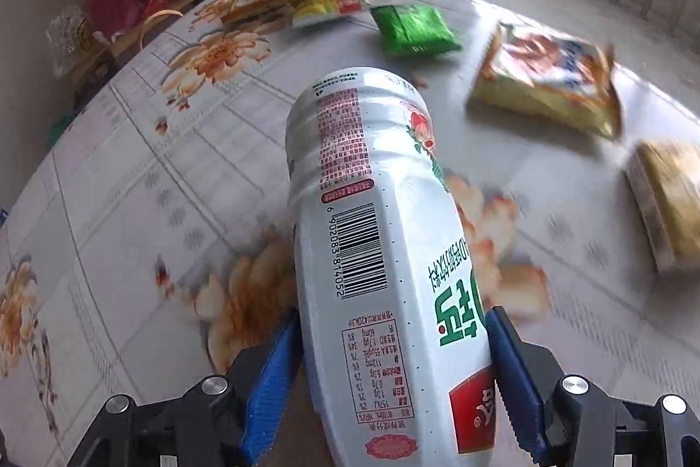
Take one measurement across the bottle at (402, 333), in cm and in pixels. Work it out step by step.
Actual span ≈ 5.3 cm
Opposite edges: (304, 349), (485, 320)
Apparent span = √((485 - 304)² + (349 - 320)²) = 183 px
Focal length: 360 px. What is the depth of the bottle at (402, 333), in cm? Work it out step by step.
Distance from the camera = focal length × actual span / apparent span = 360 × 5.3 / 183 = 10.4 cm
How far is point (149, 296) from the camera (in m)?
0.164
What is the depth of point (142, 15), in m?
0.661
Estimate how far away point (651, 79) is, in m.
0.920
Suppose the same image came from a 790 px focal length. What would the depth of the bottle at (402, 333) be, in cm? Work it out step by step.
Distance from the camera = focal length × actual span / apparent span = 790 × 5.3 / 183 = 22.9 cm
